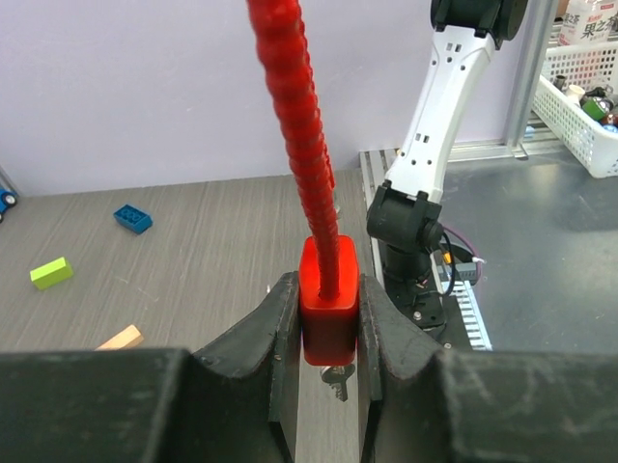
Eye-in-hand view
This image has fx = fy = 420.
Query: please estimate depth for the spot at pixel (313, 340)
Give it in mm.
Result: 127 mm.
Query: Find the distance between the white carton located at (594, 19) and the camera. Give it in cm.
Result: 80.1 cm.
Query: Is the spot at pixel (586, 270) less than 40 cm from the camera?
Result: Nope.
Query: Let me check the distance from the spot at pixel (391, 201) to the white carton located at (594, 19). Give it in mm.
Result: 690 mm.
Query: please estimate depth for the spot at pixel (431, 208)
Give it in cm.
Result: 48.0 cm.
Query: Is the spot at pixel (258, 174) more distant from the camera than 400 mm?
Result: Yep.
